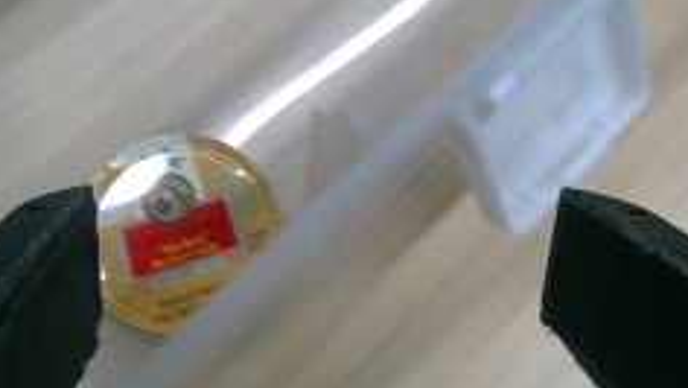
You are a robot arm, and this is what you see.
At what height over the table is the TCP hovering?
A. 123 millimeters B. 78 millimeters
A

